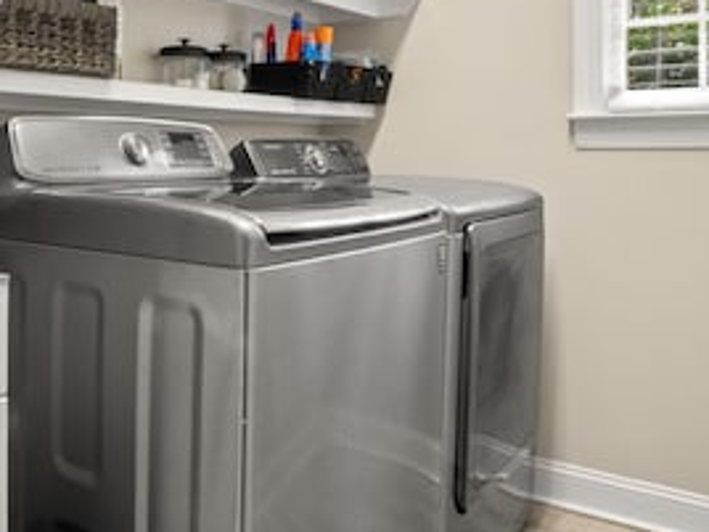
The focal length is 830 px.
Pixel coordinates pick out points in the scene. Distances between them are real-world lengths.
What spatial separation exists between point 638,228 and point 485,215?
31.8 inches

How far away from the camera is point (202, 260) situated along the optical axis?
136 centimetres

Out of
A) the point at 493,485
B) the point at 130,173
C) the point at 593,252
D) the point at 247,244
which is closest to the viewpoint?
the point at 247,244

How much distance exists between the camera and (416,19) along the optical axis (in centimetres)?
294

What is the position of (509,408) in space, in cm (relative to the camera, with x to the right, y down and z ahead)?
(40, 38, 242)

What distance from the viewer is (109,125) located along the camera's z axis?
180 centimetres

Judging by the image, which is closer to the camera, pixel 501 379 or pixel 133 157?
pixel 133 157

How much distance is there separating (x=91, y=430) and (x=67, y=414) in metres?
0.07

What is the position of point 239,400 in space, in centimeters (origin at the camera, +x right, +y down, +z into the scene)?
(-19, 22, 136)

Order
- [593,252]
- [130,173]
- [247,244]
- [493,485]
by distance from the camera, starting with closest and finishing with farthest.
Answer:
[247,244], [130,173], [493,485], [593,252]

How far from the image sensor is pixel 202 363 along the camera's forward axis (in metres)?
1.38

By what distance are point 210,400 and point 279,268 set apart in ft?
0.80

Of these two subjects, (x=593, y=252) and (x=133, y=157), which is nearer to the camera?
(x=133, y=157)

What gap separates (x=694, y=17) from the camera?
8.61 feet

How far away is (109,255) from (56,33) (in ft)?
1.94

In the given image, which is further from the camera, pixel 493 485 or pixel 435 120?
pixel 435 120

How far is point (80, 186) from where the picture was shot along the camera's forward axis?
1673mm

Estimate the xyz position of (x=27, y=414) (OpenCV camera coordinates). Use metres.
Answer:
(-0.66, 0.30, 1.62)

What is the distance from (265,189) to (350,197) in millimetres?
197

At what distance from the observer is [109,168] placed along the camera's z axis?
176cm

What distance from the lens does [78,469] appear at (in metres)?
1.54

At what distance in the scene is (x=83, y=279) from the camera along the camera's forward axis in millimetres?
1508

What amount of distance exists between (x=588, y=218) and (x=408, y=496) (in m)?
1.28
